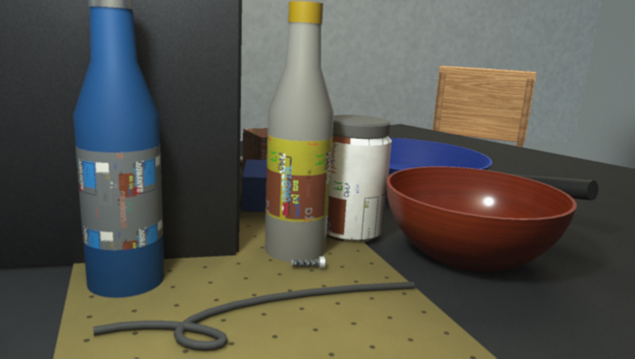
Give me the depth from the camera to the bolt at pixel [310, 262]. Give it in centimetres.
44.3
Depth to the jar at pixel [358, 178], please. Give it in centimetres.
48.7
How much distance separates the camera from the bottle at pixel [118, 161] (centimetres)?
35.3
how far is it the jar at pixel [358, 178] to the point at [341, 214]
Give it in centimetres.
4.2
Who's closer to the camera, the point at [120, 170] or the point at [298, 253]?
point at [120, 170]
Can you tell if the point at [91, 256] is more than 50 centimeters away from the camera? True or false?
False
